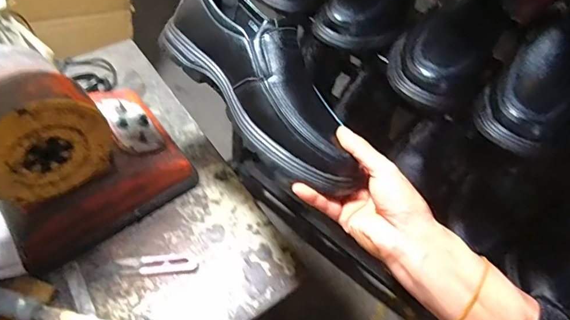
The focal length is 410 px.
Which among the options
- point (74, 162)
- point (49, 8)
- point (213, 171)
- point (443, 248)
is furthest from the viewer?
point (49, 8)

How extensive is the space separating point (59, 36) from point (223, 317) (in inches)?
24.04

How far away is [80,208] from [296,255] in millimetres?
518

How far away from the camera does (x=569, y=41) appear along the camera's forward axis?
1.389 feet

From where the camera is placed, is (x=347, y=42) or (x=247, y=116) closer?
(x=247, y=116)

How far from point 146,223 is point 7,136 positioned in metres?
0.228

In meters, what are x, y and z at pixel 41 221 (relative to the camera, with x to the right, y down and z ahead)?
(-0.288, 0.073, 0.480)

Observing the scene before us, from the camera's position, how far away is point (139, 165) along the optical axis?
0.522 metres

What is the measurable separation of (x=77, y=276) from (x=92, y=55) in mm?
434

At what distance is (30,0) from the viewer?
2.263 feet

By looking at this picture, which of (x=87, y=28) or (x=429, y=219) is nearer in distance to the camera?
(x=429, y=219)

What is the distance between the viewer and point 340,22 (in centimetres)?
46.2

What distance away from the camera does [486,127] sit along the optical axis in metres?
0.412

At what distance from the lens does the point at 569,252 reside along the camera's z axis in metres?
0.573

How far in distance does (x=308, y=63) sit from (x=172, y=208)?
341 mm

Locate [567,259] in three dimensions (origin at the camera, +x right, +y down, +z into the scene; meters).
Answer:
(0.375, 0.131, 0.575)

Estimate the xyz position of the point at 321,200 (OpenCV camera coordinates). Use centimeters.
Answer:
(3.2, 3.5, 36.9)

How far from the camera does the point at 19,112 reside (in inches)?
14.40

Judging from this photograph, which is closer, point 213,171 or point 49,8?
point 213,171

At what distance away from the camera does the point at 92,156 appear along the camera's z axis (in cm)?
45.4

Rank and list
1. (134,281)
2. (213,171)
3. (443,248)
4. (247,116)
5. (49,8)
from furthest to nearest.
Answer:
(49,8) → (213,171) → (134,281) → (247,116) → (443,248)

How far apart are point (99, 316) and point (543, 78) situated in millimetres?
543

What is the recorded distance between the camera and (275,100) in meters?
0.369
